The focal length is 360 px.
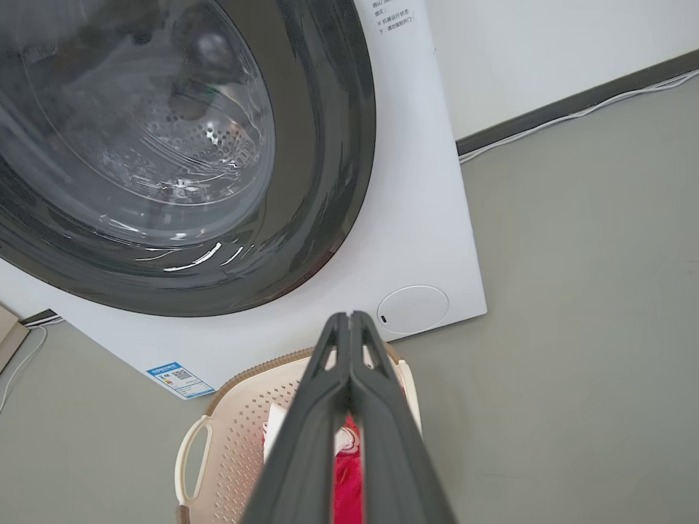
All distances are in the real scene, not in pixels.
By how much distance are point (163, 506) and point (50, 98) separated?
0.591 metres

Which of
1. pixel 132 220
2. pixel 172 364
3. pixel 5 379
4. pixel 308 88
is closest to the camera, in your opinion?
pixel 308 88

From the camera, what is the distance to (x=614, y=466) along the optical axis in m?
0.373

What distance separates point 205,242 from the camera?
1.410 ft

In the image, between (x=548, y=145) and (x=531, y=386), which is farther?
(x=548, y=145)

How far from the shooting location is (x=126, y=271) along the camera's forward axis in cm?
43.4

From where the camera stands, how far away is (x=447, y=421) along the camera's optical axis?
0.477 metres

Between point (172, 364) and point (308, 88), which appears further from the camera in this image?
point (172, 364)

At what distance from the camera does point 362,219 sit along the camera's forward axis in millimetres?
426

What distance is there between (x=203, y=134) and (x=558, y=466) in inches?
21.31

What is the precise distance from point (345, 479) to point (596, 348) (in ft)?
1.195

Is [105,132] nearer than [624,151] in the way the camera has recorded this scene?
Yes

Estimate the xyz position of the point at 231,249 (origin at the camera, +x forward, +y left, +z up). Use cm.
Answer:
(42.7, 14.3, 1.4)

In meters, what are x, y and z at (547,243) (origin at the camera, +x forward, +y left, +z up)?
(0.619, -0.345, 0.032)

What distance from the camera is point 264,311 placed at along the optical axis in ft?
1.699

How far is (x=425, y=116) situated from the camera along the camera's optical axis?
35.4 centimetres

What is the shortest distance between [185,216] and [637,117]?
0.913m

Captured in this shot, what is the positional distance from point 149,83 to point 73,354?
96.3cm

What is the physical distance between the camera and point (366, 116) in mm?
312

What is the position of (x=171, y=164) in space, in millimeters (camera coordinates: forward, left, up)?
(404, 206, 112)

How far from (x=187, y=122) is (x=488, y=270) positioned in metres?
0.516

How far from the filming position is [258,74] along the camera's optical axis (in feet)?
1.026

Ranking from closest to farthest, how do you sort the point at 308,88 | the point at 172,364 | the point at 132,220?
the point at 308,88
the point at 132,220
the point at 172,364
